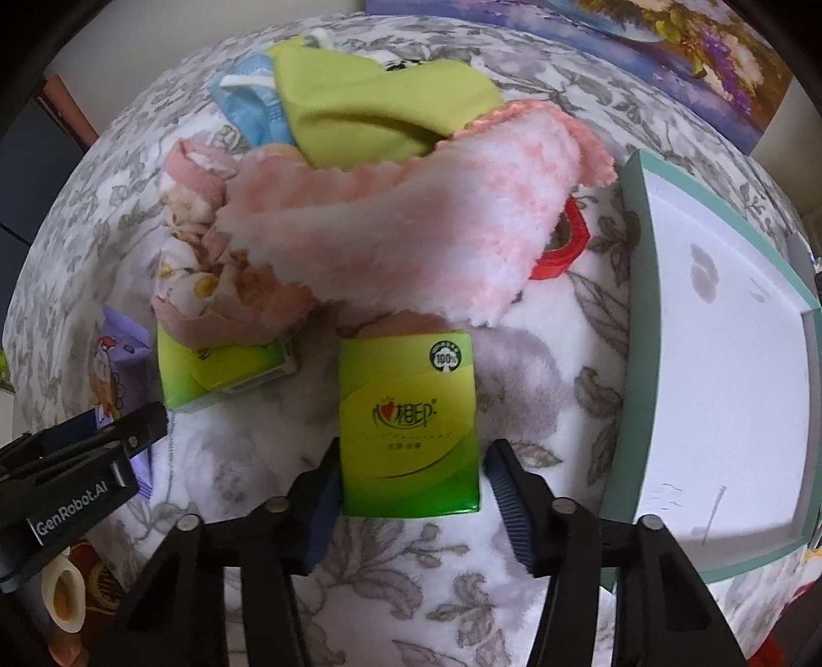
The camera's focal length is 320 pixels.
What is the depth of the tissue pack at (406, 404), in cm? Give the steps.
Real size ≈ 6.3 cm
Opposite edges: (403, 334), (413, 518)
Apparent size = √((413 − 403)² + (518 − 334)²) = 184 px
Depth = focal length × real size ÷ apparent size = 320 × 6.3 ÷ 184 = 11.0 cm
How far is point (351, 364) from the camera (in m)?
0.107
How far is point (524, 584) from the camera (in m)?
0.108
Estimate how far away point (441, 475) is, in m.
0.099
